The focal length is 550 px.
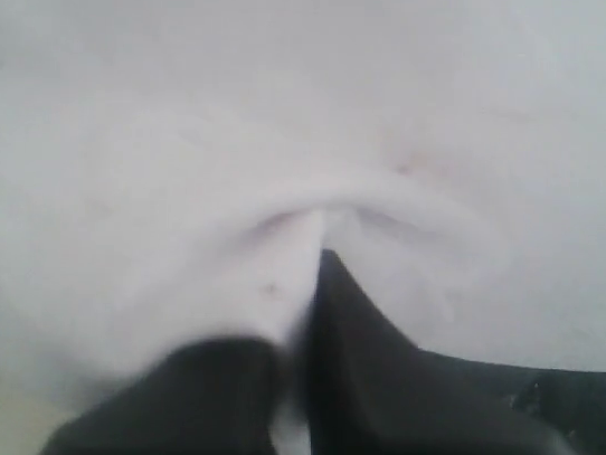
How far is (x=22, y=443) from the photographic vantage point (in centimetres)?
16.0

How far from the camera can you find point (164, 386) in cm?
7.7

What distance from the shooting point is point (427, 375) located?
0.264ft

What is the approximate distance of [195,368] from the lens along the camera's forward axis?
84 mm

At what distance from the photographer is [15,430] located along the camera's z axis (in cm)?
15.7
